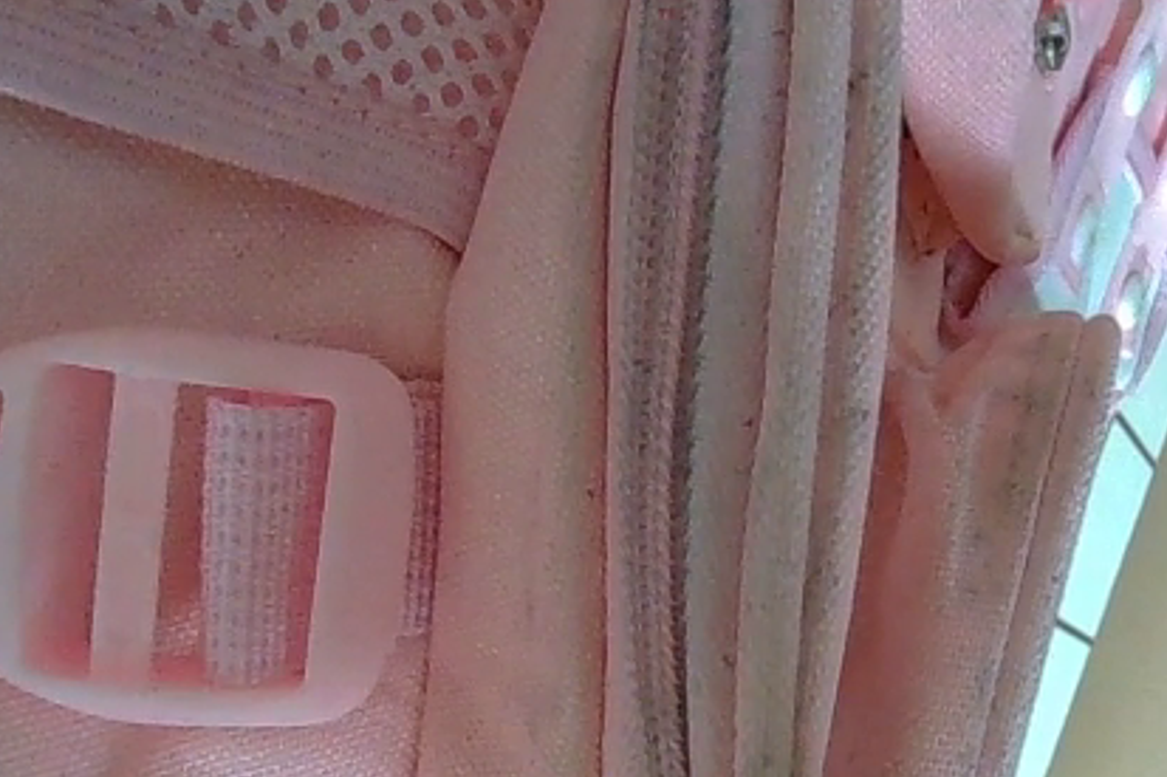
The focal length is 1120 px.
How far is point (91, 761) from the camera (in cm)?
10.1
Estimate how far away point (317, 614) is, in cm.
10.5
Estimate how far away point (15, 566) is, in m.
0.089
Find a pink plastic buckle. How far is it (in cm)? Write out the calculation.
Position in the image: (43, 493)
Opposite edges: (135, 722), (167, 330)
Size in the image = √((167 − 135)² + (722 − 330)²) = 393 px
Physical size ≈ 3.4 cm
Distance = focal length × physical size / size in the image = 1120 × 3.4 / 393 = 9.7 cm
